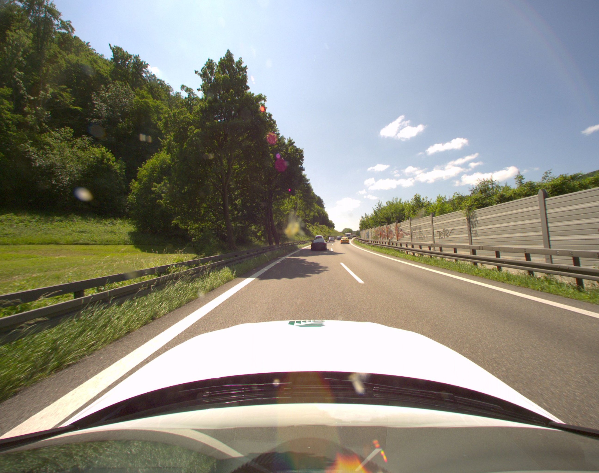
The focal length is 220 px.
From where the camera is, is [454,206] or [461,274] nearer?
[461,274]

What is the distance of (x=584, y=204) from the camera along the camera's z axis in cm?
723

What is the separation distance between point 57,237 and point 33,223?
482 centimetres

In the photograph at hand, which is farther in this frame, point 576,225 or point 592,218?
point 576,225

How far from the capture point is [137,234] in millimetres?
27891

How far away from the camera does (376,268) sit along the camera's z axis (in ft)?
36.6

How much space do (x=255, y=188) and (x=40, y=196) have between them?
110ft

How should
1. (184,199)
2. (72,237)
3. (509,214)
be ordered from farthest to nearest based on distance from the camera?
(72,237), (184,199), (509,214)

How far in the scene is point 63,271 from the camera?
540 inches

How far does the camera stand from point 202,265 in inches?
305

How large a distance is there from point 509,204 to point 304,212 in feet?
229

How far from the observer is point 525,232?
932 cm

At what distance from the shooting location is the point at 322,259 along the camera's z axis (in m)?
15.7

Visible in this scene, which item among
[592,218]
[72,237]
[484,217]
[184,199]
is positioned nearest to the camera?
[592,218]

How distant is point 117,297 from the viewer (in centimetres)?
412

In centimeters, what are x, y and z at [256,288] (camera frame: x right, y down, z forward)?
(-143, 160, 684)

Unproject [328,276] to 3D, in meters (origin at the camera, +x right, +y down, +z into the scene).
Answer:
(0.96, 1.60, 8.83)

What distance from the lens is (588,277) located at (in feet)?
18.9

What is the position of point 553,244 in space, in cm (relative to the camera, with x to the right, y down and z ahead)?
(922, 34, 827)

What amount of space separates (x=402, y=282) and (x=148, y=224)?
31.7m

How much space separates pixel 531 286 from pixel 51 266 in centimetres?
2441

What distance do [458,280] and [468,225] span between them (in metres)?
6.40

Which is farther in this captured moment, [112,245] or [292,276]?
[112,245]
